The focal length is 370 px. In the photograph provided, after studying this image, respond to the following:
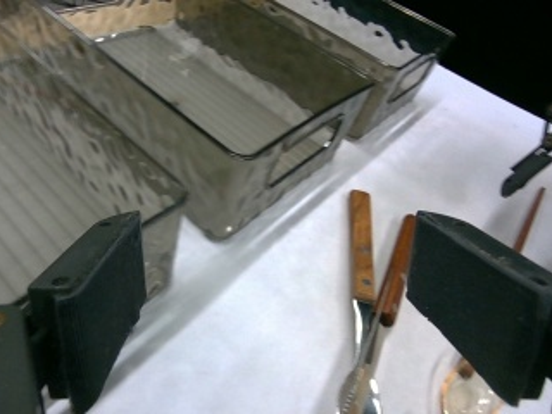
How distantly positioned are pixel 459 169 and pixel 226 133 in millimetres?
230

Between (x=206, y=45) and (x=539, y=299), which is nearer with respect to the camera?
(x=539, y=299)

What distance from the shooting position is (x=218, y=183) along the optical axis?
0.205 meters

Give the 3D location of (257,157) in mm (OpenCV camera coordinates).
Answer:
(-10, -25, 193)

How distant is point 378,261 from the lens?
0.270 metres

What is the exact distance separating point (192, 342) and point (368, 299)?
108 mm

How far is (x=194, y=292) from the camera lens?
0.700 ft

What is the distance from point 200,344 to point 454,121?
1.251 ft

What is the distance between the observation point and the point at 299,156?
290mm

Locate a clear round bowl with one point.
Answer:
(468, 395)

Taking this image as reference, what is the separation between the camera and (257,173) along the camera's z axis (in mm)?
208

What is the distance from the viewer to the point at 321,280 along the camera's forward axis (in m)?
0.246

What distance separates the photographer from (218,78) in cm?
36.8

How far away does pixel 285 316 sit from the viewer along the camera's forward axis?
0.221 meters

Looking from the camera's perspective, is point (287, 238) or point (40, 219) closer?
point (40, 219)

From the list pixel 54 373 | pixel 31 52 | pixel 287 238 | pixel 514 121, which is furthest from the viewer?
pixel 514 121

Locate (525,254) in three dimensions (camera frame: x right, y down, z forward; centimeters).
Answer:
(20.2, 3.9, 32.0)

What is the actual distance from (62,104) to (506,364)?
0.224 m
